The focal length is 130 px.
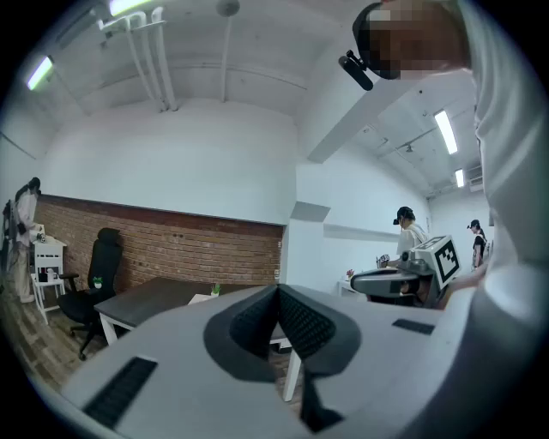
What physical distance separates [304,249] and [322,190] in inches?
25.36

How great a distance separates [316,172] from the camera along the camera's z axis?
1.323 meters

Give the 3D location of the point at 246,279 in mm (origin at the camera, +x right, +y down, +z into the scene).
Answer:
(-303, 626, 1269)

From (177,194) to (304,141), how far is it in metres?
1.522

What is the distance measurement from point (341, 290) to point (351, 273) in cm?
25.0

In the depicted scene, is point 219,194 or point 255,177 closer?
point 219,194

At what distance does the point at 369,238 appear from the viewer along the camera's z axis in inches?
72.74

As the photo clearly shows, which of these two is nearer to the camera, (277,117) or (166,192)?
(166,192)

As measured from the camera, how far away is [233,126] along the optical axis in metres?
1.387

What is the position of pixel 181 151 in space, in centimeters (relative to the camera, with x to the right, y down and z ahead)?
(-104.5, -76.2, 115.1)

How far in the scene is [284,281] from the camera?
4.025 feet

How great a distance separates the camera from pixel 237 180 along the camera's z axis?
1285 millimetres

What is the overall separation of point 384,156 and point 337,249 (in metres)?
2.384

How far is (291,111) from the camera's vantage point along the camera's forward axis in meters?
1.637

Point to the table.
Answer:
(149, 300)

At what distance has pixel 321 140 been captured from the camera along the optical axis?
42.36 inches

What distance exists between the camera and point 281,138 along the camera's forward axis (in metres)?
1.558

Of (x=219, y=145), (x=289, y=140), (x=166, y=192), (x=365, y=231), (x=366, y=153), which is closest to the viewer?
(x=166, y=192)
